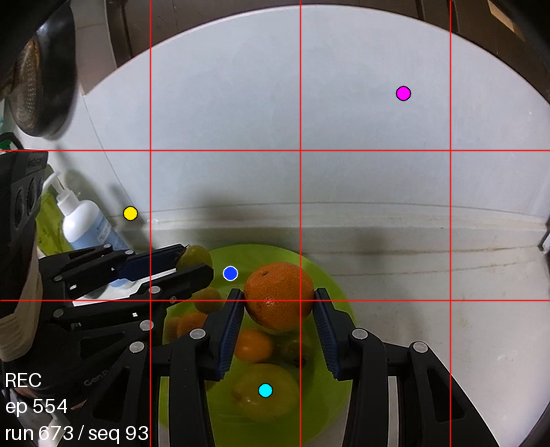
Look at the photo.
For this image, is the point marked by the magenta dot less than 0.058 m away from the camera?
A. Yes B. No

B

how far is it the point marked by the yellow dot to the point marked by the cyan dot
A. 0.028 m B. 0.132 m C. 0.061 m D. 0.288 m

D

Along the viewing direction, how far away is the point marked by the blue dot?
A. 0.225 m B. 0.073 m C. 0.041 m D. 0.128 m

A

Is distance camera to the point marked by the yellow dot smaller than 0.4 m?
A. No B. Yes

B

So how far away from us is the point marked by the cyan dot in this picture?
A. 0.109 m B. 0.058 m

A

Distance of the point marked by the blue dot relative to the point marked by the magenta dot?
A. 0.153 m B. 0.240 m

B

